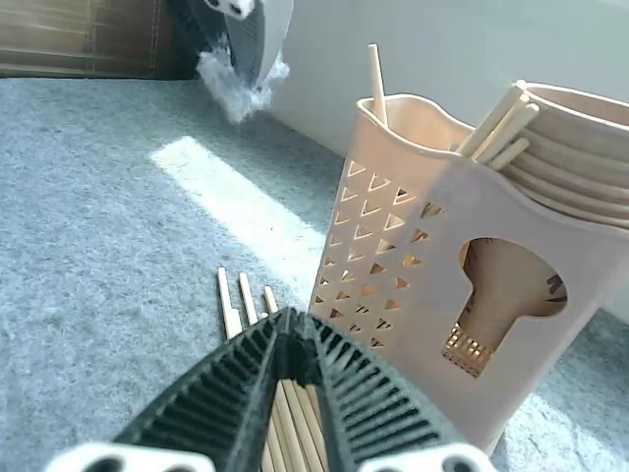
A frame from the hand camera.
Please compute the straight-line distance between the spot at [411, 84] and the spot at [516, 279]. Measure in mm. 375 millimetres
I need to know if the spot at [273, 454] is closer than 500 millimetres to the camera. Yes
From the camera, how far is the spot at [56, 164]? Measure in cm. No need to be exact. 41 centimetres
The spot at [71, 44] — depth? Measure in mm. 605 millimetres
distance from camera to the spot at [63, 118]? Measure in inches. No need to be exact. 19 inches
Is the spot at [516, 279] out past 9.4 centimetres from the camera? Yes
